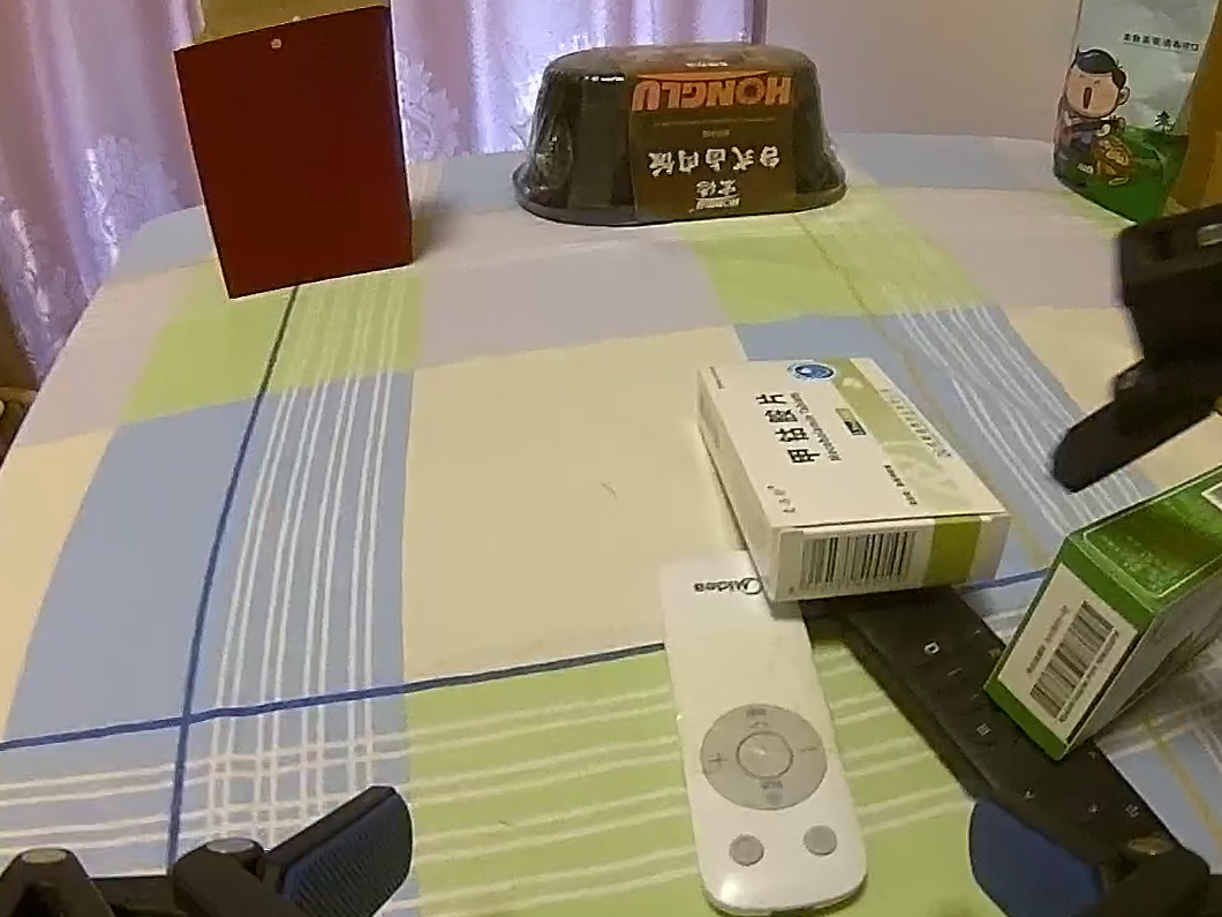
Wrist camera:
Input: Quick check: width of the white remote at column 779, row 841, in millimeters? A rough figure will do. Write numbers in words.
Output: Thirty-nine millimetres
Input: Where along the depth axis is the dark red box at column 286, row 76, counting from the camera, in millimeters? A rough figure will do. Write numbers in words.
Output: Three hundred twenty-four millimetres
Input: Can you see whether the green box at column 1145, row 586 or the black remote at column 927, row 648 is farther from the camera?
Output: The black remote
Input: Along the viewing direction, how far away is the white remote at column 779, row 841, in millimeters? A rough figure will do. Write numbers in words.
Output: One hundred ninety-seven millimetres
